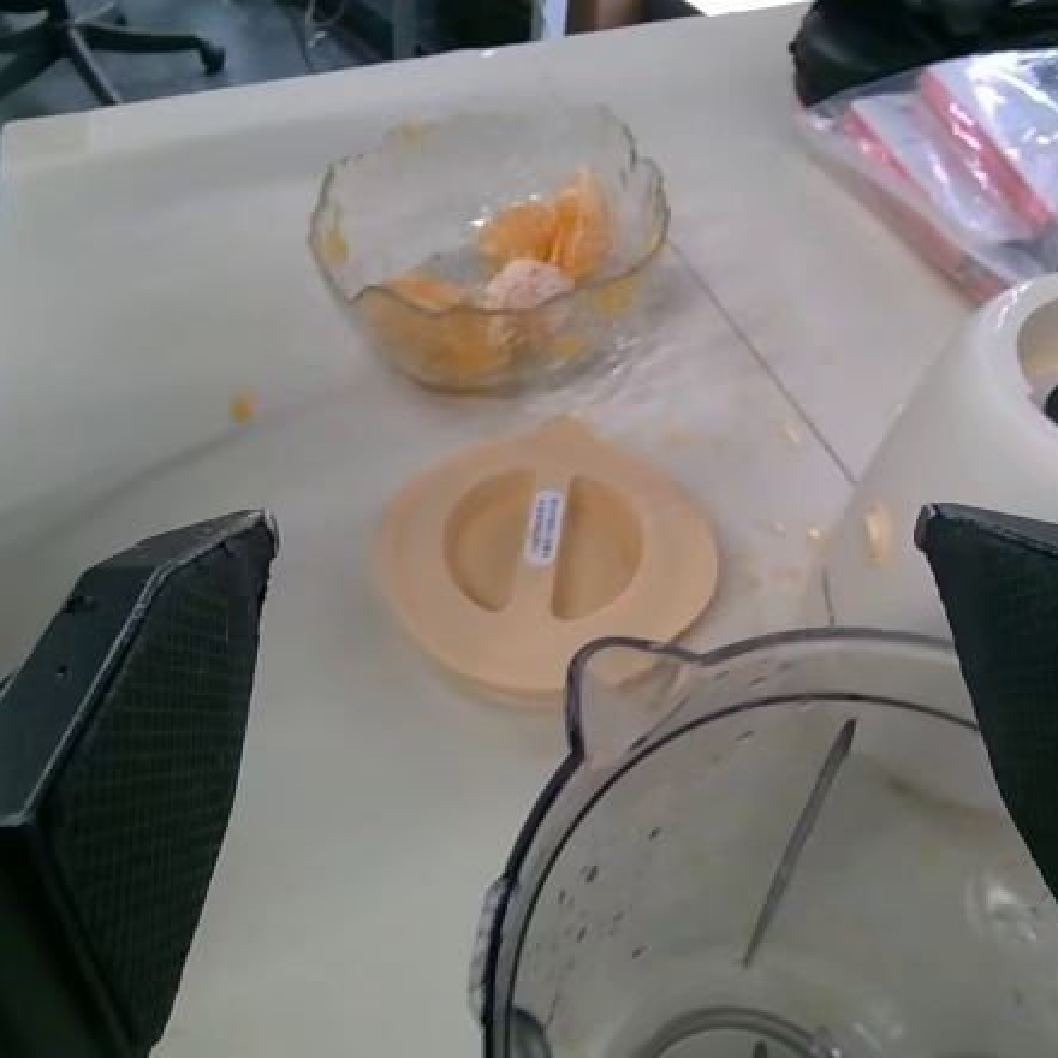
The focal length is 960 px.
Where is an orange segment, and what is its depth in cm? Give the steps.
Pixel: (518, 234)
Endpoints: (479, 232), (554, 232)
Span in pixels = 554 − 479 = 75 px
Physical span ≈ 4.2 cm
Depth = focal length × physical span ÷ span in pixels = 960 × 4.2 ÷ 75 = 53.8 cm
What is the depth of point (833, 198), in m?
0.59
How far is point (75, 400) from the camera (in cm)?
46.1
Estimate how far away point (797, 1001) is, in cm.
26.6
